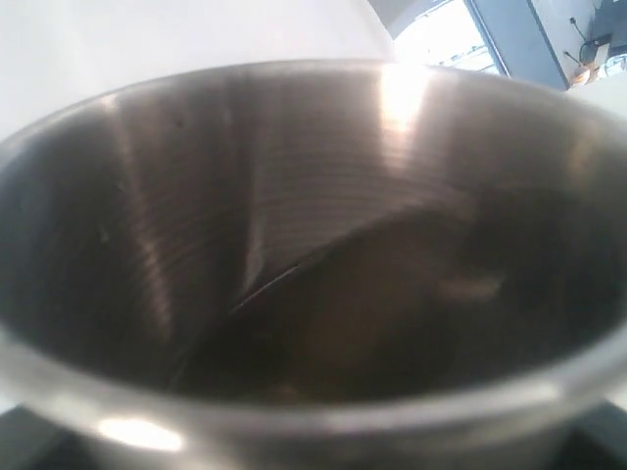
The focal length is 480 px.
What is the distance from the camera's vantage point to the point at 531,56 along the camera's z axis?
2.327 metres

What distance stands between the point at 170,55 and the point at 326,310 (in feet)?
0.950

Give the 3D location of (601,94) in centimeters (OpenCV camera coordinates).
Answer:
(36.2, -14.9, 61.1)

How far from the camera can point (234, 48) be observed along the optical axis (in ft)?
1.399

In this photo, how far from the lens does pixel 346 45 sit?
537 millimetres

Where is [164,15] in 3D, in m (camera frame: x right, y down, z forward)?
(-0.117, -0.157, 0.385)

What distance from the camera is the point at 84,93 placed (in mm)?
329

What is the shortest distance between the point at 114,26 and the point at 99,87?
0.052 m

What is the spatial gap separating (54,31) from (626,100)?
0.587 metres

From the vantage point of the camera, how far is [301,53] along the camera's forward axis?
48.4 cm

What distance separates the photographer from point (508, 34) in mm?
2321

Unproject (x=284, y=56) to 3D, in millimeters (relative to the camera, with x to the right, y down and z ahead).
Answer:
(-27, -152, 467)

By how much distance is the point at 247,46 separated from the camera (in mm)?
438

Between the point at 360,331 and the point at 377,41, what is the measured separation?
484mm

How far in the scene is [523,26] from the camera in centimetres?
227.7

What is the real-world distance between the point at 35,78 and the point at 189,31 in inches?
5.16

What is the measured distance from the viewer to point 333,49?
52.1cm
